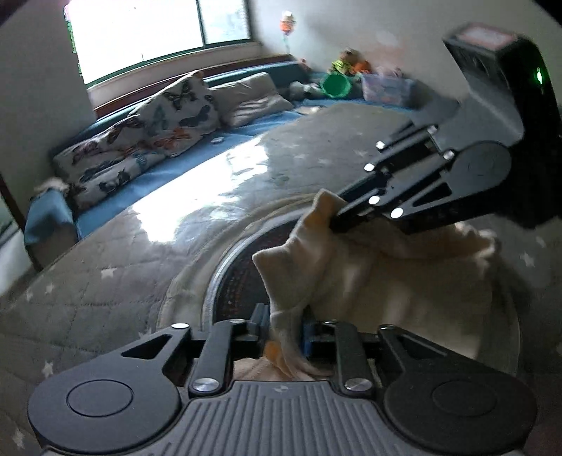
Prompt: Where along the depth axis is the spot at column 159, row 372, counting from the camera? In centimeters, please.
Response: roughly 6.0 centimeters

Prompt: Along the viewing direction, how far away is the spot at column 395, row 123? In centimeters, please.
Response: roughly 49.0 centimeters

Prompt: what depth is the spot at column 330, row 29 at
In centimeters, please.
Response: roughly 174.4 centimeters

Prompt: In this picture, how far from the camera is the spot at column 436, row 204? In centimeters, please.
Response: roughly 12.7 centimeters

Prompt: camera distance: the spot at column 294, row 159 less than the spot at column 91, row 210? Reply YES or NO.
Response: YES

